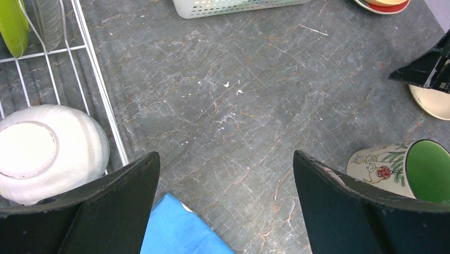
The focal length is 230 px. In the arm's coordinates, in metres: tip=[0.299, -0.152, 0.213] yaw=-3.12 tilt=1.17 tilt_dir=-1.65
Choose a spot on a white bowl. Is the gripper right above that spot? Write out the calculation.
White bowl: pixel (47, 151)
Going straight down, the gripper lands at: (195, 176)
Error right in the image: about -0.154 m
Error up in the image: about 0.016 m
Image right, in the arm's axes = (cos(yaw), sin(yaw)) = (cos(-3.12), sin(-3.12)) = (-1.000, -0.022)
Image up, in the arm's axes = (-sin(yaw), cos(yaw)) = (0.022, -1.000)
Move = error right * image right + error up * image up = -0.154 * (-1.000, -0.022) + 0.016 * (0.022, -1.000) = (0.154, -0.013) m
New position = tip + move = (0.299, -0.152) + (0.154, -0.013) = (0.453, -0.165) m
Distance to move = sqrt(0.154^2 + (-0.013)^2) = 0.155 m
Lined up (within 0.02 m)? 0.155 >= 0.02, so no
